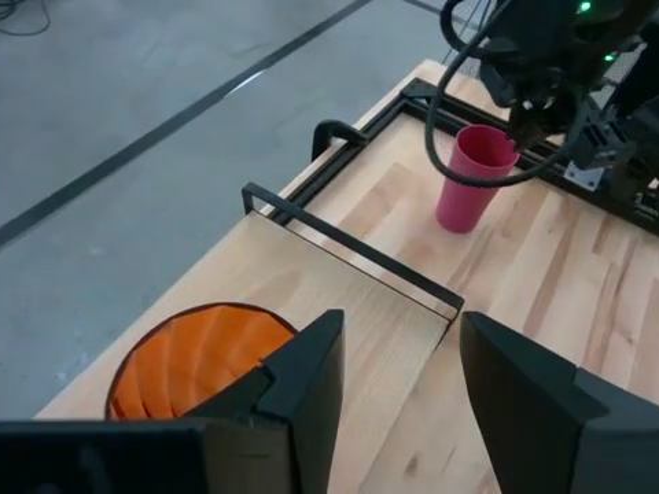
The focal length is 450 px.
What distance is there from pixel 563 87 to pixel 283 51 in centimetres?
232.1

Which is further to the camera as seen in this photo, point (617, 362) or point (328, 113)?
point (328, 113)

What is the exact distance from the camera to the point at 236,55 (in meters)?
2.37

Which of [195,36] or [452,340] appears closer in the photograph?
[452,340]

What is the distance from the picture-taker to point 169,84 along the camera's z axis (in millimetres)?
2175

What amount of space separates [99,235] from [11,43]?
1.38 meters

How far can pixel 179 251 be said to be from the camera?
1.57 meters

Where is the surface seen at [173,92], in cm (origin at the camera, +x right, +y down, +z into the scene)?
(-72.4, -72.3, 214.0)

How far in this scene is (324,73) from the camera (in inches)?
91.70

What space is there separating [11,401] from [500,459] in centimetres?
150.6

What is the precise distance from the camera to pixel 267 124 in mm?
2037

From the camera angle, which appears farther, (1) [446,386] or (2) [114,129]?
(2) [114,129]

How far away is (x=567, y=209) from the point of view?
25.17 inches

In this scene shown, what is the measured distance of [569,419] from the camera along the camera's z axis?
0.06 meters

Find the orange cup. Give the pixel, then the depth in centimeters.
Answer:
(197, 360), 24.2 centimeters

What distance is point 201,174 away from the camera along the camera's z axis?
1.81m

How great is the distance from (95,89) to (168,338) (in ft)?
7.44

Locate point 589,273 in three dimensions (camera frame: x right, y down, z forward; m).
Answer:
(0.351, 0.036, 0.571)
